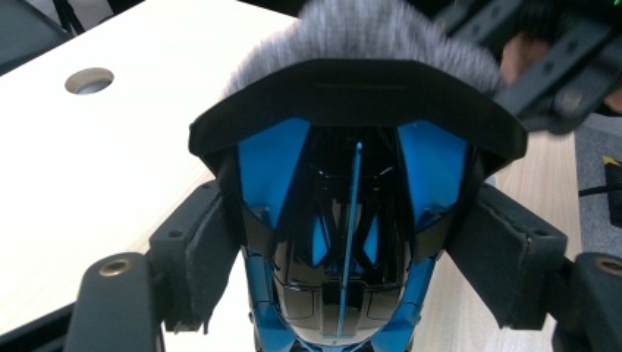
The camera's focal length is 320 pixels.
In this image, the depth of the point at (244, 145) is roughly 0.073 m.
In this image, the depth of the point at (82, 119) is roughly 0.318 m.
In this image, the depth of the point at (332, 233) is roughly 0.077 m.
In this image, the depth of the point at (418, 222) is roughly 0.077 m.
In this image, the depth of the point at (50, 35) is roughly 0.786 m.
